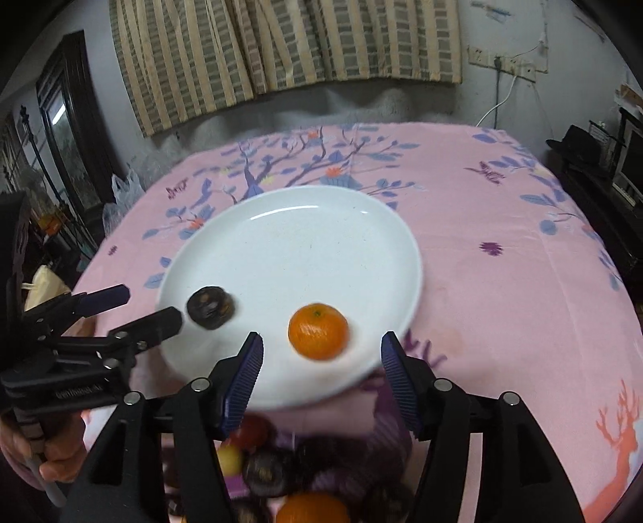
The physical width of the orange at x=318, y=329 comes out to four centimetres.
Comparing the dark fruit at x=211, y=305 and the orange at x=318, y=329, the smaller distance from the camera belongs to the orange.
